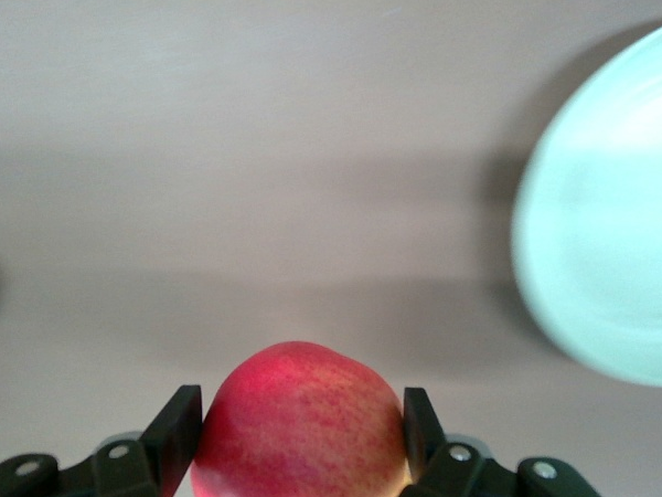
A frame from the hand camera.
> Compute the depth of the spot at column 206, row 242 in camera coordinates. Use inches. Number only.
11.6
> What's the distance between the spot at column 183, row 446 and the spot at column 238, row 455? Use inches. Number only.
0.8
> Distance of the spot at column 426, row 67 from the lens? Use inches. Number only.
9.9
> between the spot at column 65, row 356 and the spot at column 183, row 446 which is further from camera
spot at column 65, row 356
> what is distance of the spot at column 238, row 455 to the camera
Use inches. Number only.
5.1
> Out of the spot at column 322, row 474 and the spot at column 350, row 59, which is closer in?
spot at column 322, row 474
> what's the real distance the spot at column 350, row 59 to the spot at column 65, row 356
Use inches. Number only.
12.1
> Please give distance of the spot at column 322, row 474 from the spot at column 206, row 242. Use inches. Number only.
8.0
